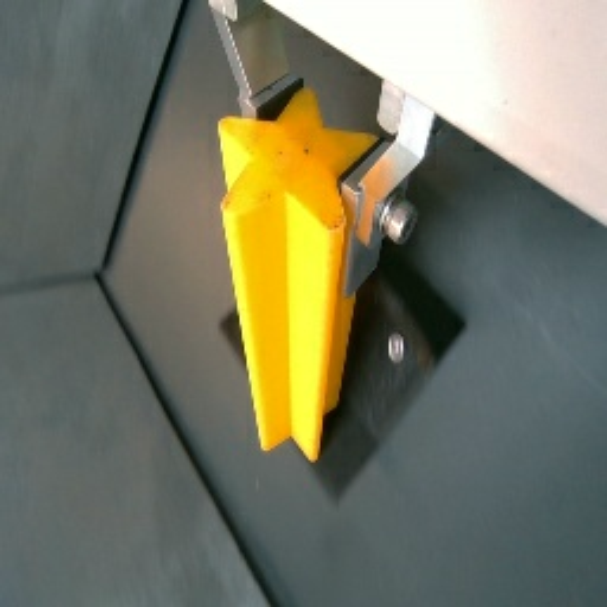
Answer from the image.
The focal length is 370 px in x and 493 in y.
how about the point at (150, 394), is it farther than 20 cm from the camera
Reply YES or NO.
YES.
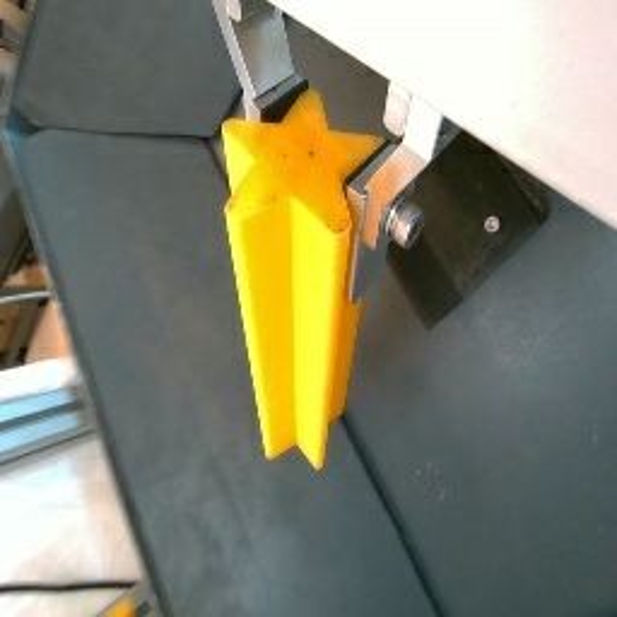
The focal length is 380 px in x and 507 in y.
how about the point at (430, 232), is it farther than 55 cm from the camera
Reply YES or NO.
NO.
